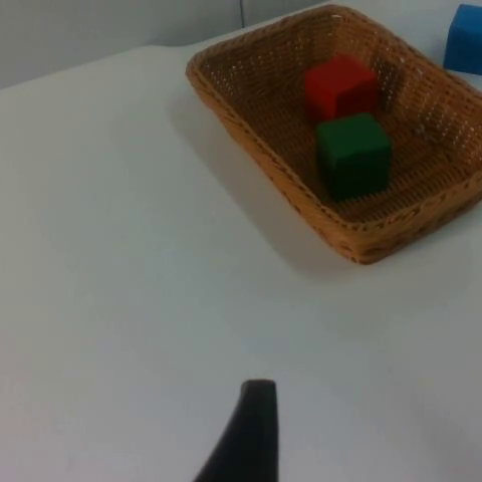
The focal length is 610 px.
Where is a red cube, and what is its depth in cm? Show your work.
Pixel: (341, 87)
Edges: (305, 92), (376, 78)
Span in pixels = √((376 - 305)² + (92 - 78)²) = 72 px
Actual span ≈ 6.6 cm
Depth = focal length · actual span / span in pixels = 610 · 6.6 / 72 = 55.9 cm
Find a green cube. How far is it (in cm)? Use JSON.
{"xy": [351, 153], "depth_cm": 49.7}
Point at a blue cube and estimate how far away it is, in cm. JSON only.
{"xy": [474, 38], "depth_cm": 62.3}
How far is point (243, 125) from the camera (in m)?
0.531
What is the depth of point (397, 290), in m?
0.481
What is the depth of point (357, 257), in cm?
48.4
